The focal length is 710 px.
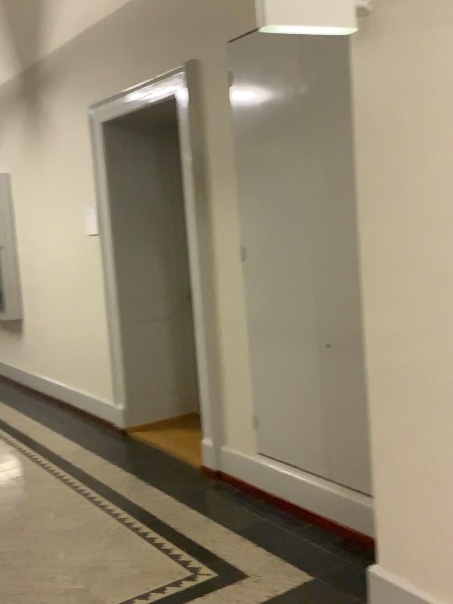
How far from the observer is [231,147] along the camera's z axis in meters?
3.98

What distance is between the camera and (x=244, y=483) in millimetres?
4194

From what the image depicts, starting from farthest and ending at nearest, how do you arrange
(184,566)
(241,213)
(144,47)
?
(144,47)
(241,213)
(184,566)

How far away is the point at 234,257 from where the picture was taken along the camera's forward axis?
410 centimetres

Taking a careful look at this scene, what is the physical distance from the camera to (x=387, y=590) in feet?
8.93

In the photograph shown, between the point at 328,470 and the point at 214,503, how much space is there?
71 cm

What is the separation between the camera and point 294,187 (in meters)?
3.54

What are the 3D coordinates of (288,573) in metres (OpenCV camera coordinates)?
(0.26, 1.17, 3.15)

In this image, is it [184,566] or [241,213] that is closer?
[184,566]

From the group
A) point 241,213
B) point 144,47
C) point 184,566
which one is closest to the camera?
point 184,566

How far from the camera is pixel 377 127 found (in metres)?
2.49

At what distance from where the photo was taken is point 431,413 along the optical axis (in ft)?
8.02

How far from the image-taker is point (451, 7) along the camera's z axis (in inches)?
85.1

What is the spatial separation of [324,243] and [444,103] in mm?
1246

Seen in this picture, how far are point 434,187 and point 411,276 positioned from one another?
319 millimetres

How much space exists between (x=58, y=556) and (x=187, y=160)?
2.33 meters

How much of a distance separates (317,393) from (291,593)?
99cm

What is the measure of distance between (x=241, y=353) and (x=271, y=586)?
1.42 meters

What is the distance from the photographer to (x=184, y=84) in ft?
13.9

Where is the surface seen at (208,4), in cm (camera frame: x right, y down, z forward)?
(-10, -170, 398)

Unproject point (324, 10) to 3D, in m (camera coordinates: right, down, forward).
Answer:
(0.32, -0.94, 2.27)
